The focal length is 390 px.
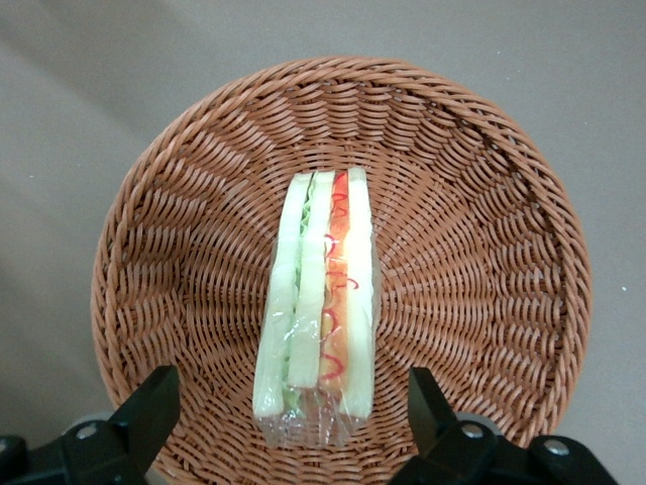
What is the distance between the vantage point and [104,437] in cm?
10.3

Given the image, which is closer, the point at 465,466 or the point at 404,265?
the point at 465,466

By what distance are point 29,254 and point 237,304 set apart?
0.156 meters

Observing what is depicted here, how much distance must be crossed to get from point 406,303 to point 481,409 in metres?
0.086

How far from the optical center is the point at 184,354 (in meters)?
0.267

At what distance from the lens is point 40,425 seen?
0.288 meters

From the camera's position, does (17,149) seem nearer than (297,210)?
No

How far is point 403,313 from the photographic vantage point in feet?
0.886

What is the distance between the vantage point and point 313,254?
19.9 cm

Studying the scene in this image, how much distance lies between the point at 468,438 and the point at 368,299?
90 millimetres

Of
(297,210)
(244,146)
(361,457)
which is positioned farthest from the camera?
(361,457)

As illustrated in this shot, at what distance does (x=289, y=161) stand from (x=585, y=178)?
0.701ft

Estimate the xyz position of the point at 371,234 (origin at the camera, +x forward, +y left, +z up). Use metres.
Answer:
(0.212, -0.025, 0.007)

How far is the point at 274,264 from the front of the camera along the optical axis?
201 millimetres

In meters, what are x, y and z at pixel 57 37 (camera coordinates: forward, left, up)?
(0.267, 0.184, 0.143)

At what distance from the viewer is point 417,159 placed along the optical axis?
26.4 centimetres

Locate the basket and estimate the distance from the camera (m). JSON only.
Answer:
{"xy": [474, 202], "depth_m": 0.263}

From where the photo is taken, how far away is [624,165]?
0.281m
